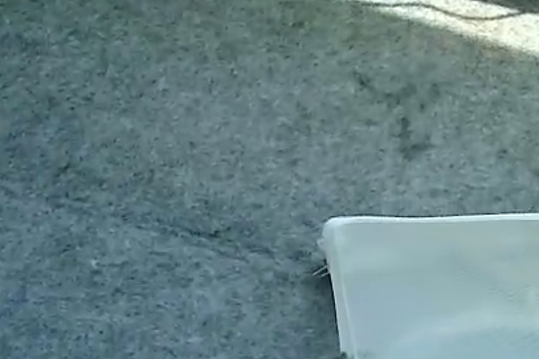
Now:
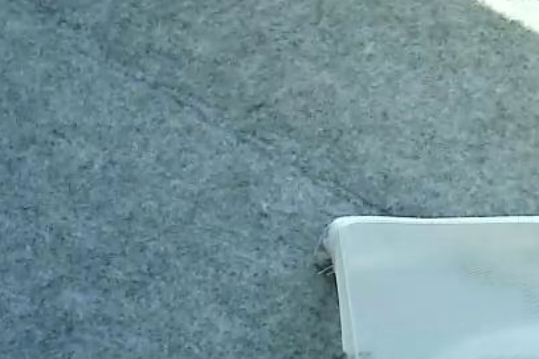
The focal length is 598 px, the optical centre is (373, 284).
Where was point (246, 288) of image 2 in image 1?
[93, 347]
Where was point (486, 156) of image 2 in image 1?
[298, 158]
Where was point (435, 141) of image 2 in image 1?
[245, 156]
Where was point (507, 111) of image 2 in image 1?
[308, 110]
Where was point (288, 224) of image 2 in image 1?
[120, 274]
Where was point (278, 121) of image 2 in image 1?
[88, 176]
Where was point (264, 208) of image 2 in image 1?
[93, 265]
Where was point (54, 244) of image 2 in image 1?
out of view
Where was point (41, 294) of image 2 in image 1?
out of view
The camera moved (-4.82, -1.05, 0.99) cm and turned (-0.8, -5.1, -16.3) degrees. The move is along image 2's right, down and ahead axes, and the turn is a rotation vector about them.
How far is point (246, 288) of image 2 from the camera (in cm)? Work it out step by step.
Match in image 1: (93, 347)
Lens distortion: small
Corrected for the turn = (93, 347) rotated by (0.8, 5.1, 16.3) degrees = (150, 266)
Shift in x = 150 - 246 = -96 px
Pixels from centre = 150 - 373 = -223 px
Depth = (focal length * move right - pixels from centre * move ahead) / shift = (598 * (-4.82) - (-223) * 0.99) / (-96) = (-2882.36 - (-220.77)) / (-96) = -2661.59 / (-96) = 27.7 cm
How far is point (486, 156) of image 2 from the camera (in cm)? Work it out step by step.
Match in image 1: (298, 158)
Lens distortion: small
Corrected for the turn = (298, 158) rotated by (0.8, 5.1, 16.3) degrees = (390, 141)
Shift in x = 390 - 486 = -96 px
Pixels from centre = 390 - 373 = 17 px
Depth = (focal length * move right - pixels from centre * move ahead) / shift = (598 * (-4.82) - 17 * 0.99) / (-96) = (-2882.36 - 16.83) / (-96) = -2899.19 / (-96) = 30.2 cm
